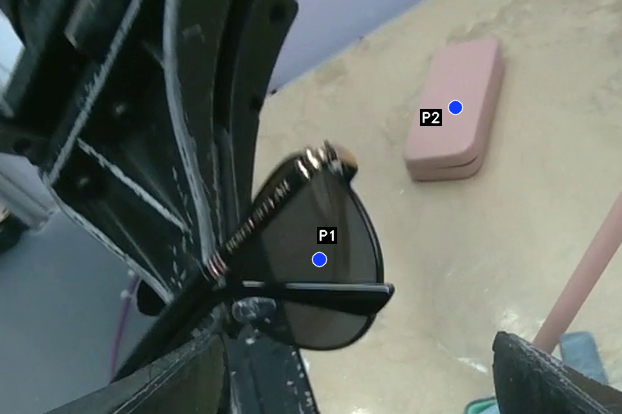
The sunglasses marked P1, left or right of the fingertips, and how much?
0.007 metres to the left
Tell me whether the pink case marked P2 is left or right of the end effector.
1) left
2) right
2)
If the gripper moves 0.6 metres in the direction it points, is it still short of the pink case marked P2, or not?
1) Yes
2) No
2)
